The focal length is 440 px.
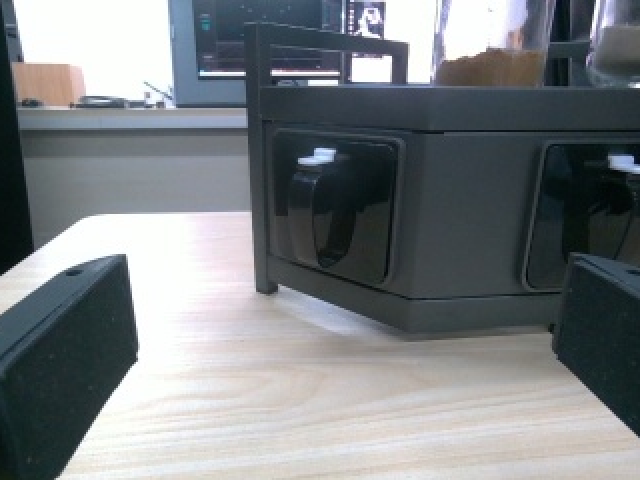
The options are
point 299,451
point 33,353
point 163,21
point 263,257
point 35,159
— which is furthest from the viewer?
point 163,21

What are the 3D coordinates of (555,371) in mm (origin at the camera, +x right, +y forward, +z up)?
(115, 218, -65)

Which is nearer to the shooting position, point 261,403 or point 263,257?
point 261,403

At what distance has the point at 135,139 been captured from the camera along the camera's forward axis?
1469mm

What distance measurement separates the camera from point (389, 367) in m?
0.219

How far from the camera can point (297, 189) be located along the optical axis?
21.8 cm

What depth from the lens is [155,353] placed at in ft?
0.735

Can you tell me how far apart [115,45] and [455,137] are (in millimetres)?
3982

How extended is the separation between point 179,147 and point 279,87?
1374mm

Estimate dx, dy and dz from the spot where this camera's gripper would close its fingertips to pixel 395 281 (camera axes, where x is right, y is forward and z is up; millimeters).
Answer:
(35, 114, -14)

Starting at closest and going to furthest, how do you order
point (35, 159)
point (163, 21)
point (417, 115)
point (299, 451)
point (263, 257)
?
point (299, 451), point (417, 115), point (263, 257), point (35, 159), point (163, 21)

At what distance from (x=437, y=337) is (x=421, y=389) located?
0.053m

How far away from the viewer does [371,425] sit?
0.176m

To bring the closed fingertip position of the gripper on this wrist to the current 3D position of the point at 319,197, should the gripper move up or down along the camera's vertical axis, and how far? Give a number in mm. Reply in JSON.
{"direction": "up", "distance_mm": 29}

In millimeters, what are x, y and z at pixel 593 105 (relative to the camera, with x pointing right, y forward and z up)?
(128, 209, 63)

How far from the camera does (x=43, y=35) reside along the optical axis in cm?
356.8

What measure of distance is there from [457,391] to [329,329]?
0.271ft

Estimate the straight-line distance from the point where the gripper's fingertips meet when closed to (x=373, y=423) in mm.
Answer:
93

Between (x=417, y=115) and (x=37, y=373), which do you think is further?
(x=417, y=115)

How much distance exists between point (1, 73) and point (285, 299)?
123.9 cm

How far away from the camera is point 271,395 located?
19.4 cm

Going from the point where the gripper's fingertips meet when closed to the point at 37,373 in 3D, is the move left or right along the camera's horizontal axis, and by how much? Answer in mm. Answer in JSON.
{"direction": "left", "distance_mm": 45}

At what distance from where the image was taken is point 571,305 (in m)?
0.091

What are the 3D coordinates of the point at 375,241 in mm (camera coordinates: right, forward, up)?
(28, 226, -1)

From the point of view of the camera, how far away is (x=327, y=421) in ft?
0.580

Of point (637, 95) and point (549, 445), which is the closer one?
point (549, 445)

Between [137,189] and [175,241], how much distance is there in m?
1.224
